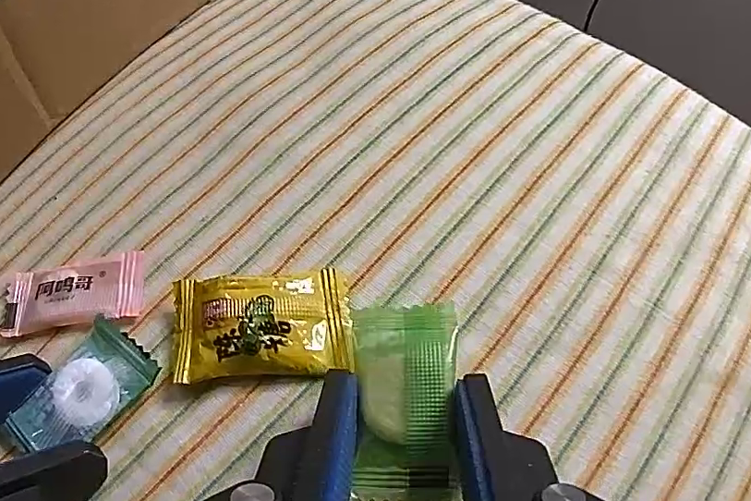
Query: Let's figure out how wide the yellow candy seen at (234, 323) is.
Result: 2.4 centimetres
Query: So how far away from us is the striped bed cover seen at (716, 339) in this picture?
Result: 13.4 centimetres
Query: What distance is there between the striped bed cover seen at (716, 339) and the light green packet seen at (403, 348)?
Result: 8.4 centimetres
